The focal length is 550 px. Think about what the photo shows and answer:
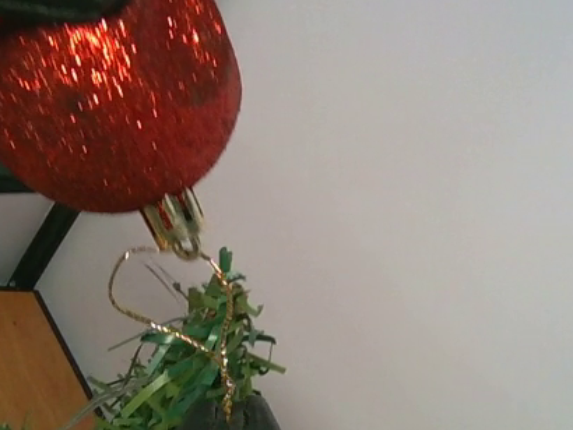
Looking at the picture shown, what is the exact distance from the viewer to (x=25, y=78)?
0.261 ft

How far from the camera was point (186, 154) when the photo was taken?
3.61 inches

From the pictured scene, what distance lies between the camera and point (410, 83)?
558 millimetres

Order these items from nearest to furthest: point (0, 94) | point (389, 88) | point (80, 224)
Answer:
point (0, 94), point (389, 88), point (80, 224)

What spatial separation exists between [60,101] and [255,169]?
0.57 meters

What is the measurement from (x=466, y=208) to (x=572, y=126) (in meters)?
0.11

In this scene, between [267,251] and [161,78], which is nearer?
[161,78]

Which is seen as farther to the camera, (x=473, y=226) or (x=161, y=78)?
(x=473, y=226)

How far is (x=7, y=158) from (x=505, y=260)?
0.47 m

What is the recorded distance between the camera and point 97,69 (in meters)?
0.08

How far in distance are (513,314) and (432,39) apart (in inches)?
10.56

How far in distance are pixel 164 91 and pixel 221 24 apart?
1.8 cm

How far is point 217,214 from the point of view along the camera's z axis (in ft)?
2.20

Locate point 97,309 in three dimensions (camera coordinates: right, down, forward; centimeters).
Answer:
(-27.6, 13.7, 76.9)

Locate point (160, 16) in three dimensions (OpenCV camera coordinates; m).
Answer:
(-0.020, -0.031, 0.084)

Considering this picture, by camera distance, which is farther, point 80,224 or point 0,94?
point 80,224

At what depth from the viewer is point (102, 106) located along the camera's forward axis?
0.269 ft

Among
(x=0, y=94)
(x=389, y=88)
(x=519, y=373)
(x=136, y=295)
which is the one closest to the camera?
(x=0, y=94)

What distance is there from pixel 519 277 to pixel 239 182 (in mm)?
320

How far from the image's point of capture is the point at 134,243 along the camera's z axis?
2.440 feet

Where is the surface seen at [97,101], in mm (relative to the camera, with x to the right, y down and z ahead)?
(-29, -17, 81)

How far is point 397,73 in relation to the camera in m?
0.57

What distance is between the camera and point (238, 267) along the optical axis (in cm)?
64.6
